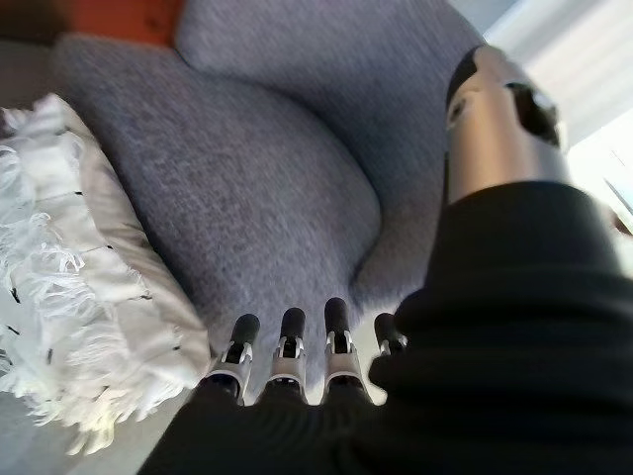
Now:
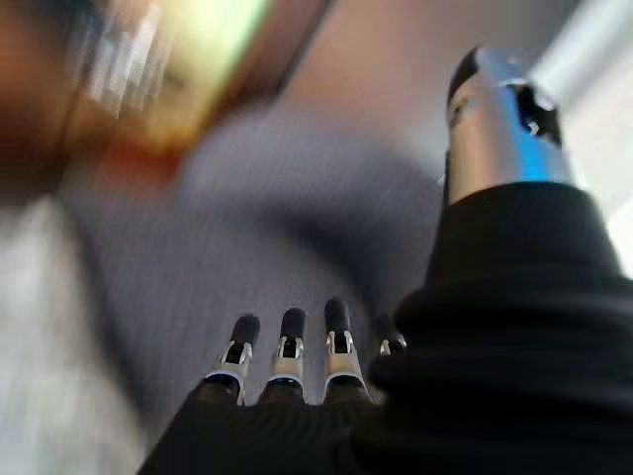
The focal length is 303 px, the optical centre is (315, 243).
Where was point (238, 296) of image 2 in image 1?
[261, 173]
